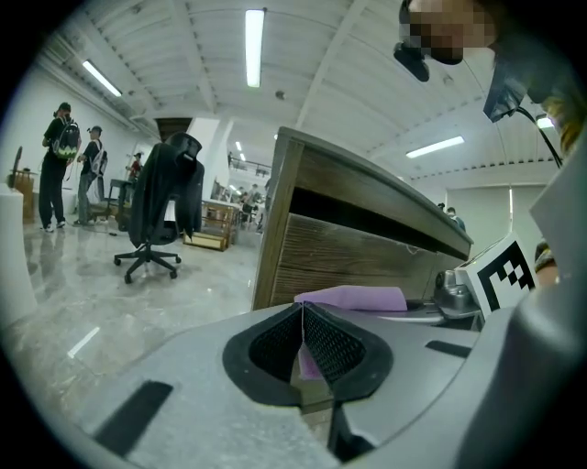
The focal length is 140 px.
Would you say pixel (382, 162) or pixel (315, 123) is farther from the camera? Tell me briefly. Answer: Out of pixel (382, 162) and pixel (315, 123), the one further from the camera is pixel (382, 162).
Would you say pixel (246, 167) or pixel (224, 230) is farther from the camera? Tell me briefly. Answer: Out of pixel (246, 167) and pixel (224, 230), the one further from the camera is pixel (246, 167).
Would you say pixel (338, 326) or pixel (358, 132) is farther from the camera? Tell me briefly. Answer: Out of pixel (338, 326) and pixel (358, 132), the one further from the camera is pixel (358, 132).
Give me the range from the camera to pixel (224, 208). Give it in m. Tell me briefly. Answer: Pixel (224, 208) has a depth from the camera of 2.22 metres.
